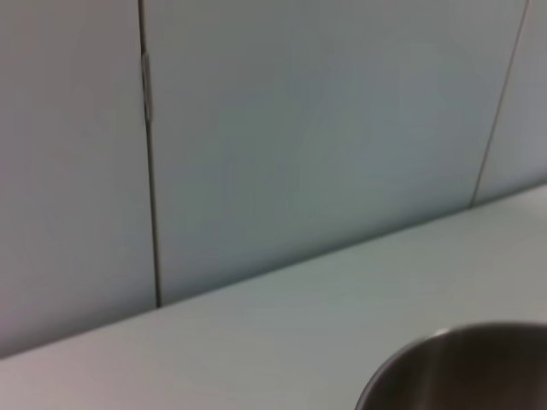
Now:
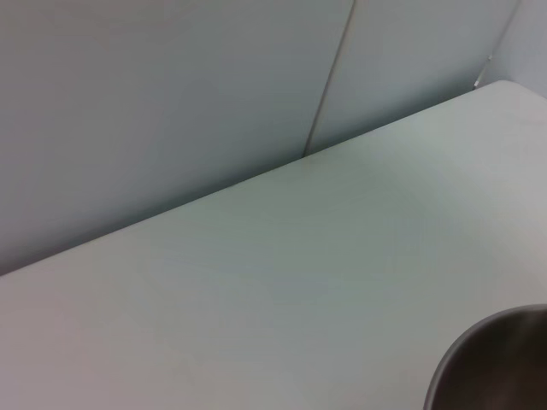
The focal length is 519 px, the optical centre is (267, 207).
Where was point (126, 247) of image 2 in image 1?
[355, 256]
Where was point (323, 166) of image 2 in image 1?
[489, 212]
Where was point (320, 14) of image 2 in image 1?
[480, 99]
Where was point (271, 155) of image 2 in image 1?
[446, 205]
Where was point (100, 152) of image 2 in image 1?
[342, 189]
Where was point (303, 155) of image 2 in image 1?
[470, 208]
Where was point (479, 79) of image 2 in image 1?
out of view
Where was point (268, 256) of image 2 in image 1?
[457, 265]
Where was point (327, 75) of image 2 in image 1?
[486, 144]
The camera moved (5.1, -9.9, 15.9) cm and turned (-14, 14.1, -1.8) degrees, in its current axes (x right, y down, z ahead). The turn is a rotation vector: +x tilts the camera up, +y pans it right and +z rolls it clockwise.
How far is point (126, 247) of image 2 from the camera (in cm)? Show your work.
Match in image 1: (355, 256)
Lens distortion: small
Without the rotation = (355, 256) rotated by (14, -14.1, 1.8) degrees = (226, 129)
Shift in y = 129 - 247 = -118 px
Pixels from centre = 129 - 207 = -78 px
Depth = (focal length × move down - pixels from centre × move ahead) / shift = (519 × (-9.9) - (-78) × 15.9) / (-118) = (-5138.1 - (-1240.2)) / (-118) = -3897.9 / (-118) = 33.0 cm
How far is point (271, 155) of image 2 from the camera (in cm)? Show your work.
Match in image 1: (446, 205)
Lens distortion: small
Without the rotation = (446, 205) rotated by (14, -14.1, 1.8) degrees = (316, 82)
Shift in y = 82 - 155 = -73 px
Pixels from centre = 82 - 207 = -125 px
Depth = (focal length × move down - pixels from centre × move ahead) / shift = (519 × (-9.9) - (-125) × 15.9) / (-73) = (-5138.1 - (-1987.5)) / (-73) = -3150.6 / (-73) = 43.2 cm
